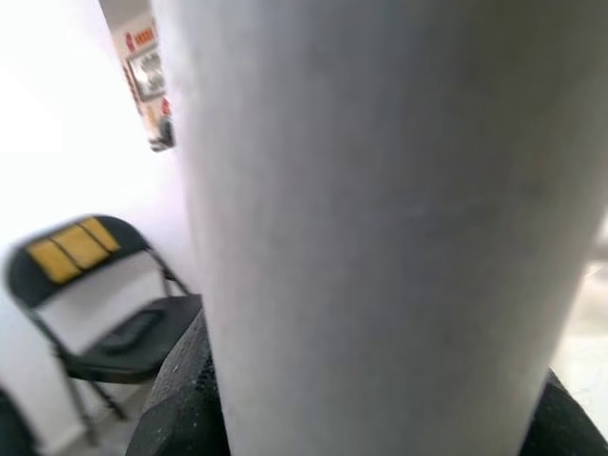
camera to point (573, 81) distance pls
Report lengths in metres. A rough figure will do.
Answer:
0.04 metres
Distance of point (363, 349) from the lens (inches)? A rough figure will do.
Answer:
2 inches
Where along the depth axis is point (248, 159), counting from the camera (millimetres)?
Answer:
50 millimetres
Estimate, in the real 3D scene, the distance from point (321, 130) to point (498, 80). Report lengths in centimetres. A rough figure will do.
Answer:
2 centimetres
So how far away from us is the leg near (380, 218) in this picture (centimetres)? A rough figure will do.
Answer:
5 centimetres
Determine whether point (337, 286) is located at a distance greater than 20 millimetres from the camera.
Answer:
yes
